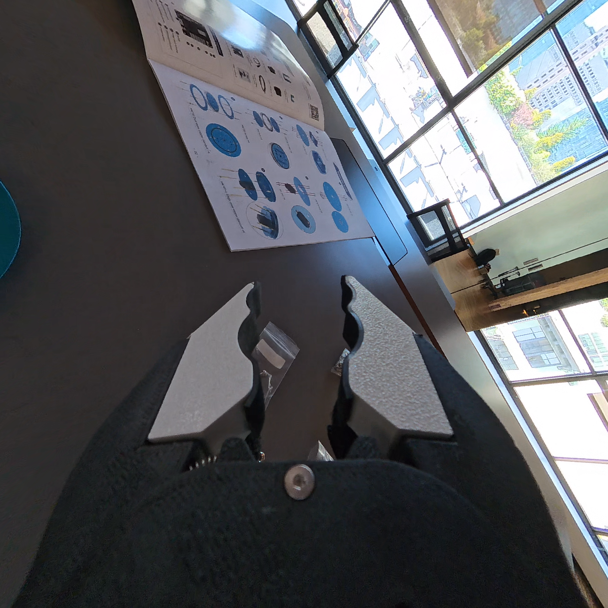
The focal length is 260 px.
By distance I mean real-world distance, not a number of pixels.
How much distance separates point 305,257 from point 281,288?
2.41 inches

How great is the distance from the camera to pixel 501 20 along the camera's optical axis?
2.166 m

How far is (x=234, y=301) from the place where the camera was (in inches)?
4.48

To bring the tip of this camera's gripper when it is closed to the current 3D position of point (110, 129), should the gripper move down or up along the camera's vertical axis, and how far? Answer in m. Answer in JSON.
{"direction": "up", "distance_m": 0.123}

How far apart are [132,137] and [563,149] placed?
3530mm

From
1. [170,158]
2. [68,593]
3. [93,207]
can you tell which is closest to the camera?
[68,593]

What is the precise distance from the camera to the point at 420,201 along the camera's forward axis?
315.5 centimetres

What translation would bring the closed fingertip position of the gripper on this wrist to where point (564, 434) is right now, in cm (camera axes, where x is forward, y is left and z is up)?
(303.7, -326.3, -164.7)

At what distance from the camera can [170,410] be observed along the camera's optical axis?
68mm

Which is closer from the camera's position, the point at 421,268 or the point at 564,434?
the point at 421,268

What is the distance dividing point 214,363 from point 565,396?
4463 millimetres

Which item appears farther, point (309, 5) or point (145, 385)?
point (309, 5)

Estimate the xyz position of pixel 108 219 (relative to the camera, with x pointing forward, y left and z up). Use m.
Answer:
(0.176, 0.135, 0.058)

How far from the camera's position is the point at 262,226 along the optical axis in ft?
0.886

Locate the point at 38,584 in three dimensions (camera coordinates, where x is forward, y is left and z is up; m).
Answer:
(0.041, 0.043, -0.046)

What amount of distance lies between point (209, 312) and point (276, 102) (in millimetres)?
342

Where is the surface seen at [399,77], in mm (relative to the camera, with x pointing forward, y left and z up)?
(2792, -1048, 2480)

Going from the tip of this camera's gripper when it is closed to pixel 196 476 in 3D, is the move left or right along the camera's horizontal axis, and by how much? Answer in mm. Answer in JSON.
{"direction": "left", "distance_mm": 20}

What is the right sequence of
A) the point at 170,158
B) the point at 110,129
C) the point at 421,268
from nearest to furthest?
the point at 110,129
the point at 170,158
the point at 421,268

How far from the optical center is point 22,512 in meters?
0.112

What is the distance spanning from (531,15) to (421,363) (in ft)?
11.775

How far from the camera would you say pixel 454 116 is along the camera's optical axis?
104.75 inches

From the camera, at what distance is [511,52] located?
2.234 meters

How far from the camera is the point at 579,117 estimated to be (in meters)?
2.210

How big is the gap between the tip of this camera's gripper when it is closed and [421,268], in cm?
45.5

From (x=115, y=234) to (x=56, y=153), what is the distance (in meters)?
0.062

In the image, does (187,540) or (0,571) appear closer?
(187,540)
